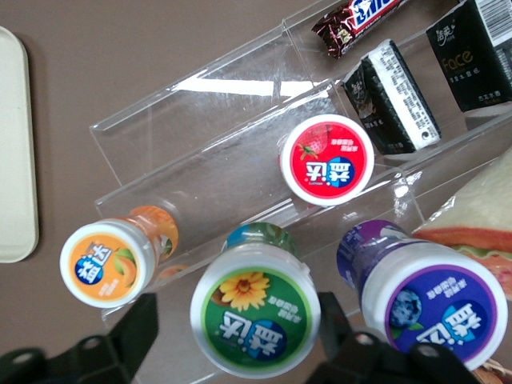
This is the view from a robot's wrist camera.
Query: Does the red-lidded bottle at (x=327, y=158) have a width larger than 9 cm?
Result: no
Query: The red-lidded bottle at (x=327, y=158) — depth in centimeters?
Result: about 18.0 cm
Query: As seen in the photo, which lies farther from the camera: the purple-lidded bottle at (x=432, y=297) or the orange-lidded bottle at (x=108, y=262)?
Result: the orange-lidded bottle
